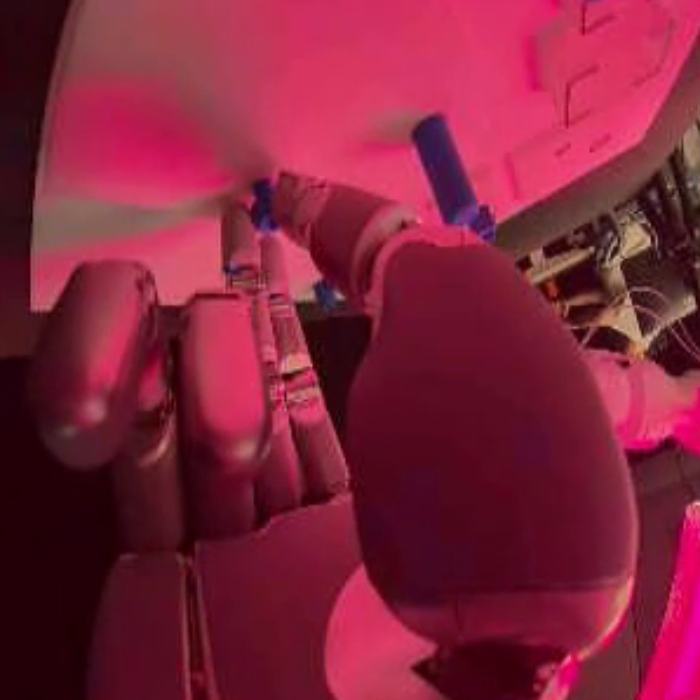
Q1. I'd like the distance from the camera to the point at (428,48).
a: 92 mm
b: 19 mm
c: 42 mm
d: 201 mm
A1. a

Q2. What's the distance from my viewpoint to the point at (273,81)?
a: 85 mm
b: 130 mm
c: 36 mm
d: 55 mm
A2. a

Q3. Find the distance between the point at (461,27) and the camera.
a: 150 mm
b: 86 mm
A3. b

